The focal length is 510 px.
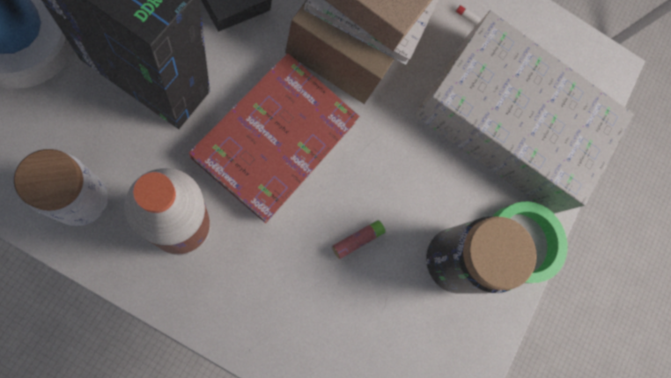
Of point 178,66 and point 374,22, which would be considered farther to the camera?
point 374,22

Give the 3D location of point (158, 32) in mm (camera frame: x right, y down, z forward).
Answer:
(-141, -124, 403)

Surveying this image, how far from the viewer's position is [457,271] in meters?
0.541

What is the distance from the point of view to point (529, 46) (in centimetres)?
63.9

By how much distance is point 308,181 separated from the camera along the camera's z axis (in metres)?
0.617

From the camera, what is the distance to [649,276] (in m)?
1.415

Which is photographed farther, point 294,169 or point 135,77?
point 294,169

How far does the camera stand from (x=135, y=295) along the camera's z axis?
553mm

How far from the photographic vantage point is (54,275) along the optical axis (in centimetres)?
112.8

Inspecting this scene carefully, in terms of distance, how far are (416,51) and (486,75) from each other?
0.107 m

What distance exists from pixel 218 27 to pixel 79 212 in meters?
0.276

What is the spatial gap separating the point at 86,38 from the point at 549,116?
20.47 inches

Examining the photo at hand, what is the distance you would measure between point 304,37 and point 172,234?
28.3 centimetres

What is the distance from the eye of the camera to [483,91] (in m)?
0.614

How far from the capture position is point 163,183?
390 millimetres

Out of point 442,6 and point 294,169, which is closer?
point 294,169

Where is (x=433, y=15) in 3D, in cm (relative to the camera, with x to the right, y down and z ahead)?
(13.3, -23.4, 69.8)
